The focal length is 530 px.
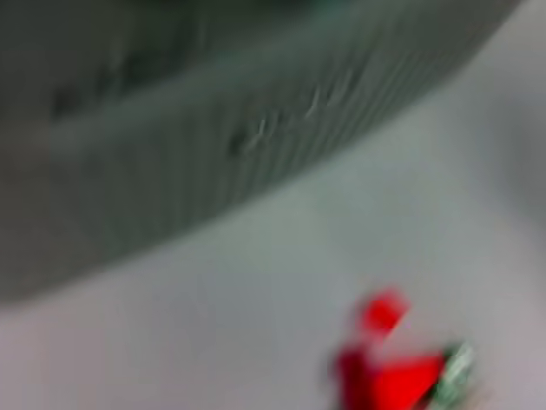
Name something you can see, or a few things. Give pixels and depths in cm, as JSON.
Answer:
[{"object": "blocks", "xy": [389, 363], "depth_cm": 27.6}, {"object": "bin", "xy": [212, 126], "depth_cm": 18.8}]

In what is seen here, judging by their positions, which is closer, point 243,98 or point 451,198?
point 243,98

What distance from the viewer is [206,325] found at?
0.882 feet

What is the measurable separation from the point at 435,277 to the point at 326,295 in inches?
2.45

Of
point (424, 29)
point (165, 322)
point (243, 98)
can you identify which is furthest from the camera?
point (165, 322)

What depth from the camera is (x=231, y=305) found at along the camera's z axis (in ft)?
0.90

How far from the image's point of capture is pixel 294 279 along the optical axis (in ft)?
0.92

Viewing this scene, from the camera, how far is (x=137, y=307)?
0.27 meters

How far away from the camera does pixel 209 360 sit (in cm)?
26.5

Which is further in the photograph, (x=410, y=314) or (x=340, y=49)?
(x=410, y=314)

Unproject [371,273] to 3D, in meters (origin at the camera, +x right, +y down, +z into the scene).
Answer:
(0.054, 0.037, 0.289)

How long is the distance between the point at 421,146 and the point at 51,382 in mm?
233

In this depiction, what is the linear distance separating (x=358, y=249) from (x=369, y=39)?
12.8 cm

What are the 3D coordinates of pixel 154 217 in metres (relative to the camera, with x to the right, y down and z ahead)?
(-0.053, 0.006, 0.236)

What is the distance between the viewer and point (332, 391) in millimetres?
269

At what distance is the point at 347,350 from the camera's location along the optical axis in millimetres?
276

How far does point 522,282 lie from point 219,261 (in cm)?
17.0

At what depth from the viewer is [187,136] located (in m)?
0.19
